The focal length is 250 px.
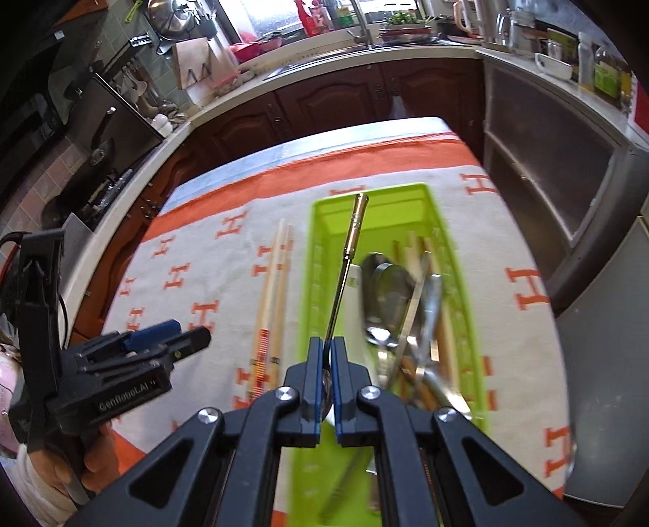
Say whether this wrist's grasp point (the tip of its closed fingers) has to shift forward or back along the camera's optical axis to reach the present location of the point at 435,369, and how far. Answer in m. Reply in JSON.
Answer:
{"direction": "forward", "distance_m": 0.020}

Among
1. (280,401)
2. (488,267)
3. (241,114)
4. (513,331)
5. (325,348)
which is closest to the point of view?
(280,401)

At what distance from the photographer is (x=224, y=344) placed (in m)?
0.238

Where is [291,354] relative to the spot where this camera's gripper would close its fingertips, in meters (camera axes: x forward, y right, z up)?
(0.082, -0.031, -0.030)

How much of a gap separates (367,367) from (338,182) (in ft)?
0.821

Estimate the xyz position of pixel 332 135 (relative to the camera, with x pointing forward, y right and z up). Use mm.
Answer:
(429, 13, 283)

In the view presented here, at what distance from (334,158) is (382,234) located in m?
0.192

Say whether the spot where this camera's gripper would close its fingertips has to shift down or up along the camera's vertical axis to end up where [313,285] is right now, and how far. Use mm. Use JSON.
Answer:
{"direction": "up", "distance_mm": 32}

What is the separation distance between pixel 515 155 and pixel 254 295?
82.0 cm

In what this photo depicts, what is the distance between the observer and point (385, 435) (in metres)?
0.059

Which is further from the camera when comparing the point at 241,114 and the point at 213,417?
the point at 241,114

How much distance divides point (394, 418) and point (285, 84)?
904 millimetres

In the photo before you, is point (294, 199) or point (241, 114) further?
point (241, 114)

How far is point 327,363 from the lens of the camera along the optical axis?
115mm

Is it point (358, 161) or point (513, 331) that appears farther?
point (358, 161)

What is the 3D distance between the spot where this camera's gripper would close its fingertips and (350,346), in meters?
0.059

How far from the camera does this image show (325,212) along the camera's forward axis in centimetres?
24.8

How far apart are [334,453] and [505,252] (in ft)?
0.771

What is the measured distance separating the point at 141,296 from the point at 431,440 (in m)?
0.450

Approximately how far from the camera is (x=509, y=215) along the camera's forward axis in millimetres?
217

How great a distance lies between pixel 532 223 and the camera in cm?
55.1

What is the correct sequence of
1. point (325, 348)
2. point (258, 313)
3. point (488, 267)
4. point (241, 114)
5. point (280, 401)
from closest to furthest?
point (280, 401)
point (325, 348)
point (488, 267)
point (258, 313)
point (241, 114)

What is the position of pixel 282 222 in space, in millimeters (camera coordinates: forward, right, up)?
(310, -55, 73)

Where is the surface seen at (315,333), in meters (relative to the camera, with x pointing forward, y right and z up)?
(0.185, -0.007, -0.041)

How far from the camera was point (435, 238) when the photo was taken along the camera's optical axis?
20.8 centimetres

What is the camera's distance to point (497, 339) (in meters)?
0.161

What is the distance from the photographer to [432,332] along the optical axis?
16.8 centimetres
